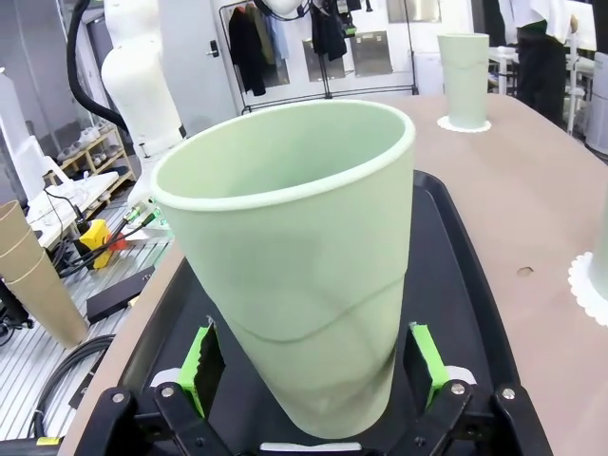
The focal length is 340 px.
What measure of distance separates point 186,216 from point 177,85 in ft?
12.74

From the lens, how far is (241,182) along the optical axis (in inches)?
5.82

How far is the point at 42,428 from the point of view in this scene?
325mm

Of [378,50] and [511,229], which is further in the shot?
[378,50]

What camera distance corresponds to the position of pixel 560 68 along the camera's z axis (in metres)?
1.44

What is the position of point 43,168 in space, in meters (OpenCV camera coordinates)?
(-0.752, -0.192, 0.757)

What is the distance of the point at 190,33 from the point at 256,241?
3772mm

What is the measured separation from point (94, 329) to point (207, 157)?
0.52 m

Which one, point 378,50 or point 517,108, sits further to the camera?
point 378,50

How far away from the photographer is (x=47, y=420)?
1.113ft

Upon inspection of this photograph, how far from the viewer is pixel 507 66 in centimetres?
211.2

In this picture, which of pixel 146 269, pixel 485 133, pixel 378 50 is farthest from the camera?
pixel 378 50

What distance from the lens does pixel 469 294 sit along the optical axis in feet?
0.78

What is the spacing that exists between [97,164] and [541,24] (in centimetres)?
334.7

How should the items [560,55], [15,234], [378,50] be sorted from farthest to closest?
[378,50] → [560,55] → [15,234]

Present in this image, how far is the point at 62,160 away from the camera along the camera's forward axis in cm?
221.8

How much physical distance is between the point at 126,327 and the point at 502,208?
0.39 meters

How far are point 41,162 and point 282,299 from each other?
1037 millimetres

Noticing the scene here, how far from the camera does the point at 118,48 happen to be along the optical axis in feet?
1.60

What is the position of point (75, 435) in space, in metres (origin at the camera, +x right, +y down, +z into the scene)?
(-0.174, 0.148, 0.183)

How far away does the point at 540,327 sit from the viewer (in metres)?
0.20

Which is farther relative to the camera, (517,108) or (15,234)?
(517,108)

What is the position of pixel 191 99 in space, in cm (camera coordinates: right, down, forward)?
(-128.3, -149.5, 341.1)
